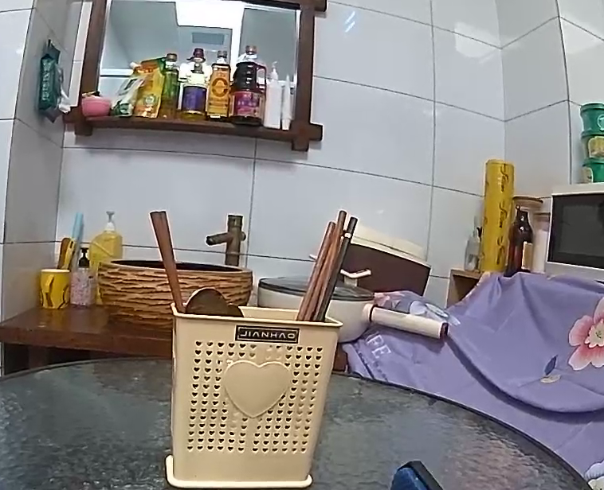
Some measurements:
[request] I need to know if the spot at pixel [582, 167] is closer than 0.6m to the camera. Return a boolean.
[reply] false
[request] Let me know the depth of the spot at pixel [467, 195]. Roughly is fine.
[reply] The estimated depth of the spot at pixel [467, 195] from the camera is 1.6m.
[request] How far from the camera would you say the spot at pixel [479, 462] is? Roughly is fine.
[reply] The depth at the spot at pixel [479, 462] is 0.5m.
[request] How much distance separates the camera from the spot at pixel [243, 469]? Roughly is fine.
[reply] From the viewpoint of this photo, the spot at pixel [243, 469] is 0.4m away.
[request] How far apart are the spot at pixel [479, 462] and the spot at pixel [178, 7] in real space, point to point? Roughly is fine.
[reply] Taking depth into account, the spot at pixel [479, 462] and the spot at pixel [178, 7] are 1.5m apart.
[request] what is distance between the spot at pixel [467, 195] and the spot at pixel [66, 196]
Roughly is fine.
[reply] Measured point to point, the spot at pixel [467, 195] and the spot at pixel [66, 196] are 1.3m apart.
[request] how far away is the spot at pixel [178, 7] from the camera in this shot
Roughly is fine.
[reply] Along the camera's viewing axis, the spot at pixel [178, 7] is 1.4m out.
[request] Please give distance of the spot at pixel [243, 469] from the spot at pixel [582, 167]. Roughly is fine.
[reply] The spot at pixel [243, 469] and the spot at pixel [582, 167] are 1.4m apart.
